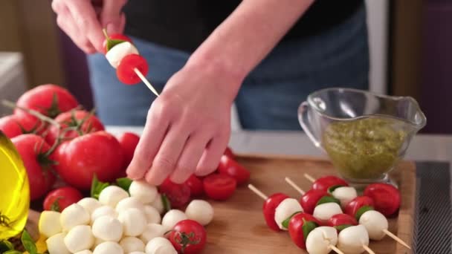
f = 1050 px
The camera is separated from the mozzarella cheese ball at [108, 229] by 38in.
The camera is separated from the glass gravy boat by 41in.
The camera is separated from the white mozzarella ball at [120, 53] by 40in.
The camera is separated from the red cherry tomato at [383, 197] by 40in.
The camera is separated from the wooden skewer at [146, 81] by 39in.
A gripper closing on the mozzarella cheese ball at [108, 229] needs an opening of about 1in.
